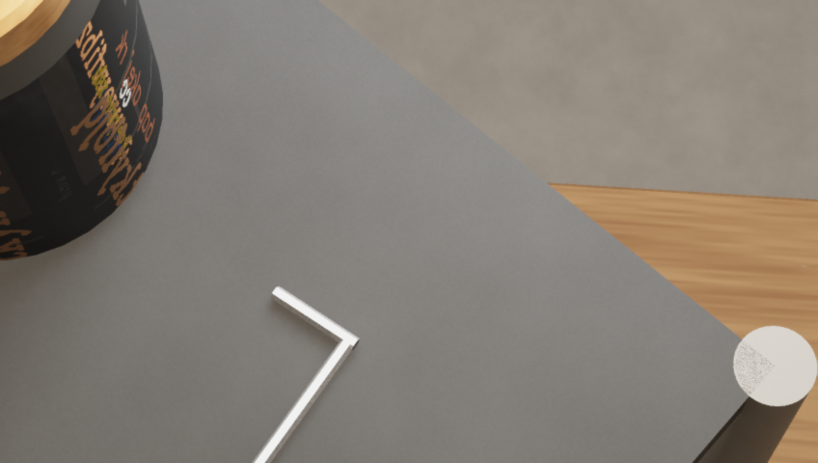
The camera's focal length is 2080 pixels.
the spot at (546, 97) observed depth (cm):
201.7
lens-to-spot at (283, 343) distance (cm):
50.9
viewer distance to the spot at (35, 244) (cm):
50.6
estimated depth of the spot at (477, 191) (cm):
52.3
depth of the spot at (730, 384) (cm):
50.4
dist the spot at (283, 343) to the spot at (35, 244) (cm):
6.5
